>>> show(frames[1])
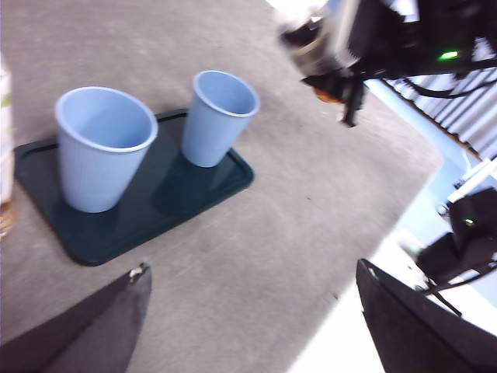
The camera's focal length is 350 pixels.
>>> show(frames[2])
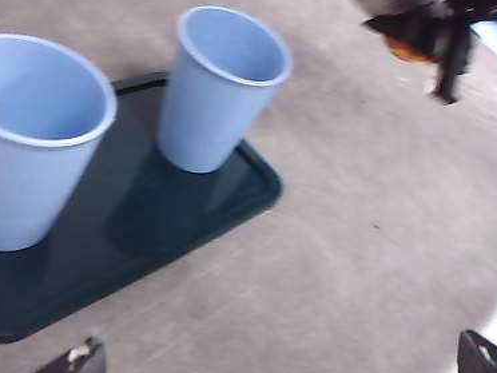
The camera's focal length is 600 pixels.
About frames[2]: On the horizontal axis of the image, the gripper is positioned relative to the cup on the right.
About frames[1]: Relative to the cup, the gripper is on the right.
